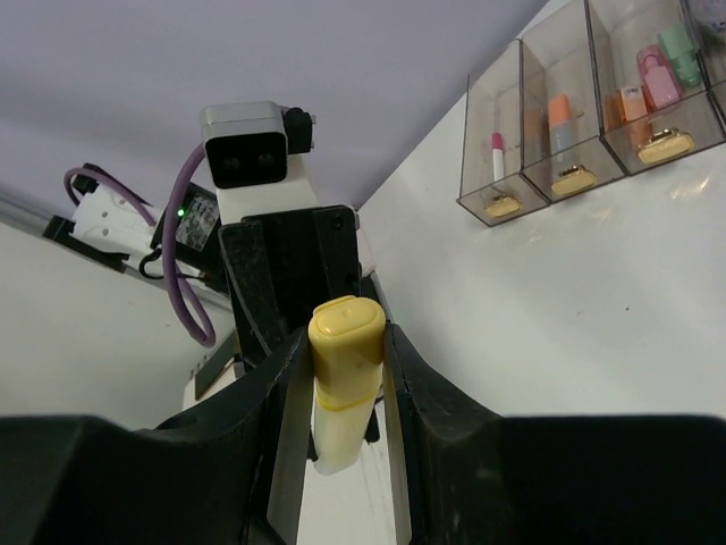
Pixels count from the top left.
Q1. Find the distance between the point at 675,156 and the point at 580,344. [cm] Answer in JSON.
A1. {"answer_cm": 18.4}

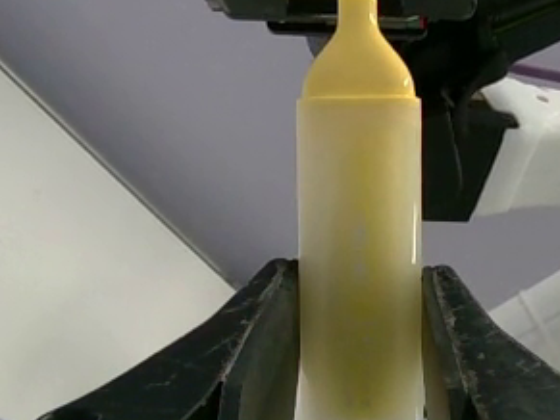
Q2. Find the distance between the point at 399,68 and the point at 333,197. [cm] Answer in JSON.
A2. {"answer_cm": 2.8}

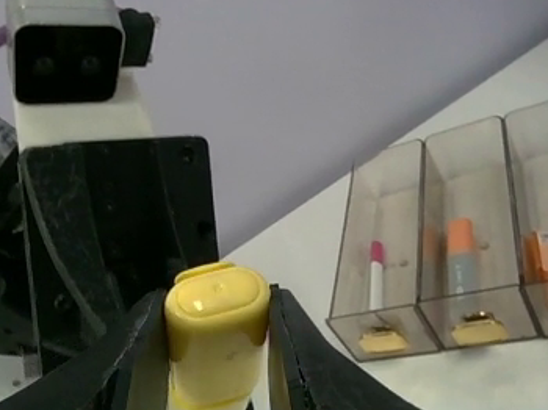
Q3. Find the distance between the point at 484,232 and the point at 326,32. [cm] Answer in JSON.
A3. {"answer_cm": 28.6}

